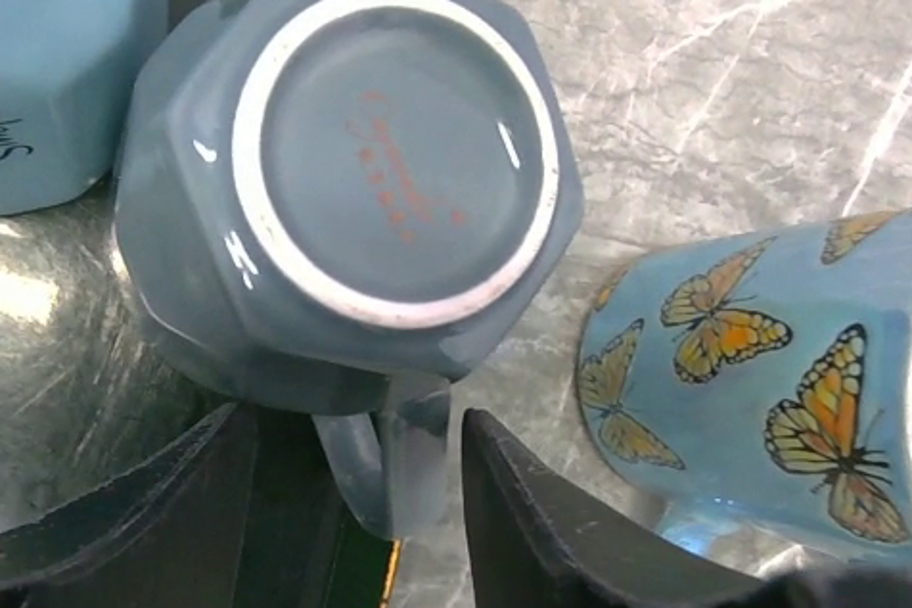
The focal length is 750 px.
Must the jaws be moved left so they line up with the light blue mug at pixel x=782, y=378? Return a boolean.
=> false
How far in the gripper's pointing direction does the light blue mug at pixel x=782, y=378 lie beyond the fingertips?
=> 17 mm
